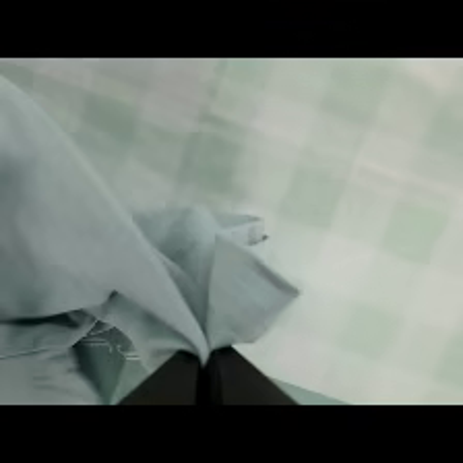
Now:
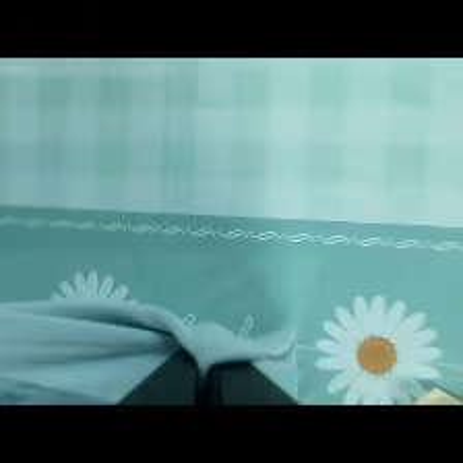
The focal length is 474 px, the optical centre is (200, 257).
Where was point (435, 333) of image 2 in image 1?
out of view
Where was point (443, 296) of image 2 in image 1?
out of view
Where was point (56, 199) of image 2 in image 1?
out of view
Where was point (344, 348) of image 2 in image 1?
out of view
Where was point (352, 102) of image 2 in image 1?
[425, 264]
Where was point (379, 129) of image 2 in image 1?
[447, 310]
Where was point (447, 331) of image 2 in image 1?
out of view
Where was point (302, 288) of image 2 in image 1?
out of view
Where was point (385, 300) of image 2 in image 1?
out of view
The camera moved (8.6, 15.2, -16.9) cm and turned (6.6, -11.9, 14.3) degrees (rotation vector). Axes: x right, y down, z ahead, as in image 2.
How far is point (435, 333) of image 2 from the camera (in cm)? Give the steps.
Same point in image 1: out of view, so can't triangulate
Depth ~ 46.8 cm
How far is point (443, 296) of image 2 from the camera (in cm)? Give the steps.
Same point in image 1: out of view, so can't triangulate
Depth ~ 46.6 cm
